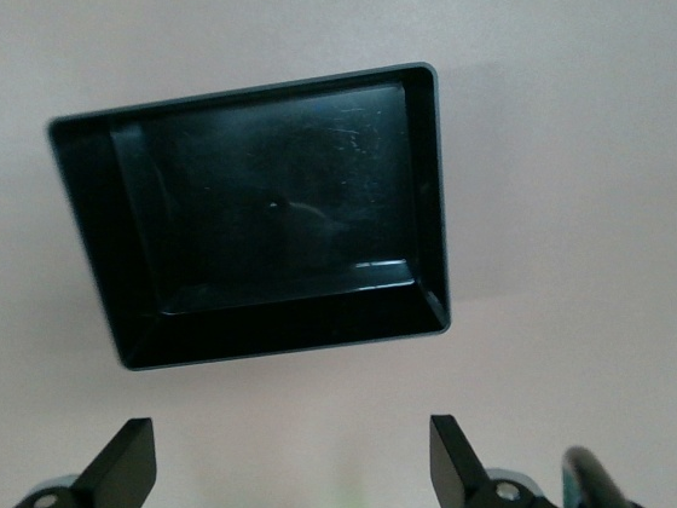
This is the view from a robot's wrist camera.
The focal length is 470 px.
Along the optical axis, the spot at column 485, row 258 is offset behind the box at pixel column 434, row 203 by 0.094m.
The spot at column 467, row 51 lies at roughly 0.450m from the camera.
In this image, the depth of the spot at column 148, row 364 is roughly 0.444m.
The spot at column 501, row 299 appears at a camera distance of 0.540m.
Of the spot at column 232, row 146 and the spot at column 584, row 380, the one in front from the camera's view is the spot at column 232, row 146.
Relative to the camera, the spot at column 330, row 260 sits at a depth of 0.513m.
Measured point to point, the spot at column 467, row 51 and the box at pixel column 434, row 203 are 0.155m apart.
